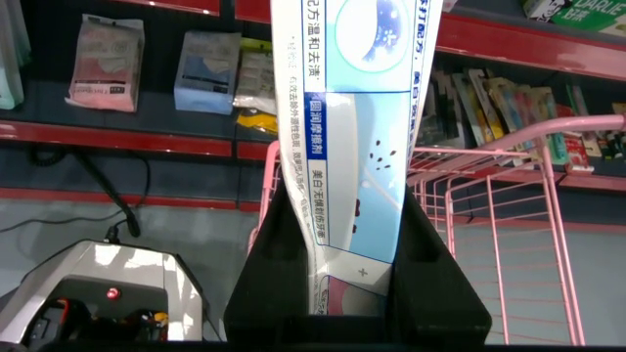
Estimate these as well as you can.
**Question:** From the camera, how far is point (202,134)? In centimeters, please. No need to be exact.
**Answer:** 64 centimetres

**Question:** Give the depth of point (155,103) relative to the camera. In centimeters, please. No need to be exact.
**Answer:** 64 centimetres

**Question:** Camera-to-point (202,208) range? In centimeters, please. No need to be exact.
**Answer:** 110 centimetres

